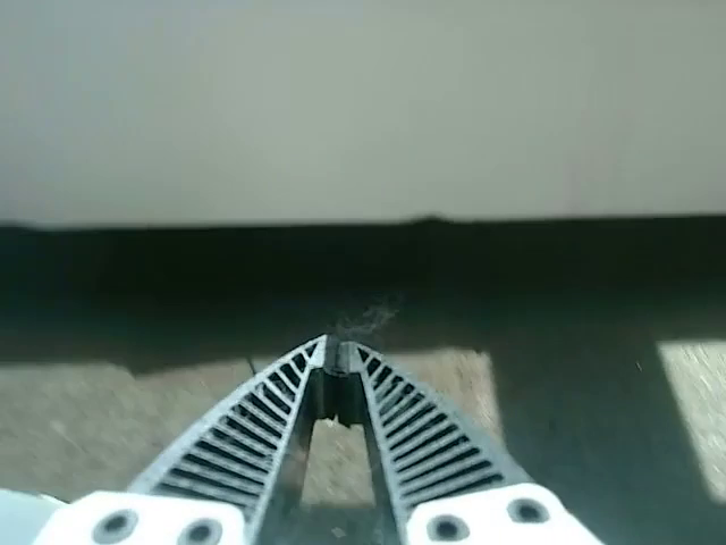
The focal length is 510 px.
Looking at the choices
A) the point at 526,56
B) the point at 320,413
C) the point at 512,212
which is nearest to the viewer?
the point at 320,413

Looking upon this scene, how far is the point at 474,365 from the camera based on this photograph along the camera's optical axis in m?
0.418

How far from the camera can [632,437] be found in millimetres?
370

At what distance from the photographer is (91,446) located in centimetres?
38.6

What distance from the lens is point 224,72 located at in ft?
1.269

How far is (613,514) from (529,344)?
0.135 m

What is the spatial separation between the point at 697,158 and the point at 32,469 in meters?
0.565

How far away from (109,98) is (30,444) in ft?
0.890

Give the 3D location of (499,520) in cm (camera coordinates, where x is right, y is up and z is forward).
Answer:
(2.0, -3.6, 7.3)

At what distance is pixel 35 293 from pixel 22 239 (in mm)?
80

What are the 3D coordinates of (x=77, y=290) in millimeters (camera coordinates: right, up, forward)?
(-264, -25, 490)

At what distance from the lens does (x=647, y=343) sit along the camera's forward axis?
16.62 inches

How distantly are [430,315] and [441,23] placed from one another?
233 mm

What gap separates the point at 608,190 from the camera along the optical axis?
0.449 meters

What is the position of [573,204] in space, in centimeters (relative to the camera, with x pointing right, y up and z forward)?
(19.5, 5.3, 46.5)

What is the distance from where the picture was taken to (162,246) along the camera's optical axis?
0.525 meters

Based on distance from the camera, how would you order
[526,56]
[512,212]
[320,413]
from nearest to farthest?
[320,413] → [526,56] → [512,212]

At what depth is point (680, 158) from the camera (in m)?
0.417

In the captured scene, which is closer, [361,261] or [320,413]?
[320,413]

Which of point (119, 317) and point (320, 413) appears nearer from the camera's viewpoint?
point (320, 413)

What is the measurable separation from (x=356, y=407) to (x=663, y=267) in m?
0.449

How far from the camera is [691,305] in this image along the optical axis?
44.5cm
